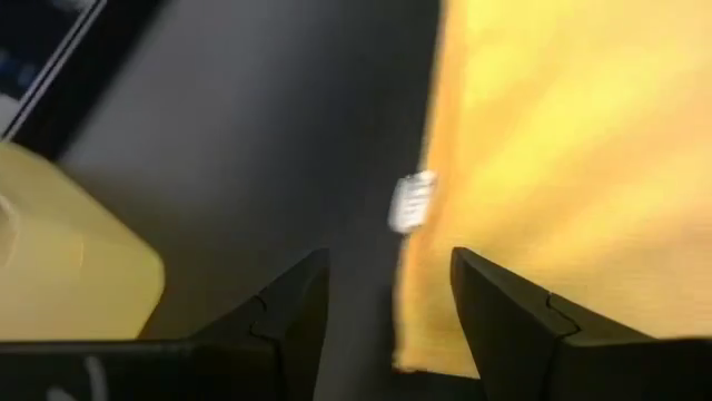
(1) Which lies at a shorter distance from the camera: the surface at x=92, y=286 or the surface at x=478, y=348?
Solution: the surface at x=478, y=348
(2) Could you estimate how much farther the surface at x=409, y=114 is from the camera than the surface at x=294, y=311?
Solution: ~82 mm
(3) I want to know how far the surface at x=356, y=342 is from the camera.
Solution: ~129 mm
(4) If you measured straight from the surface at x=209, y=211 to the surface at x=478, y=348 with a ruler, what would you get?
Solution: ~135 mm
(5) Which one's further back, the surface at x=497, y=123 or the surface at x=209, y=211?
Solution: the surface at x=209, y=211
